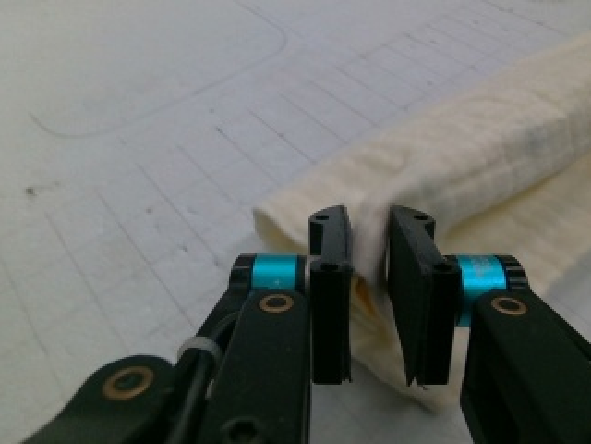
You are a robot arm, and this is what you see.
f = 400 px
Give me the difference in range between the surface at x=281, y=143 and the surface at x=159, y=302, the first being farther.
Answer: Approximately 0.047 m.
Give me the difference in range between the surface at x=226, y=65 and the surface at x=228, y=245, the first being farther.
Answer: Approximately 0.075 m.
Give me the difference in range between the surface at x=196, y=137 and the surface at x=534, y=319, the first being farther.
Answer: Approximately 0.129 m.
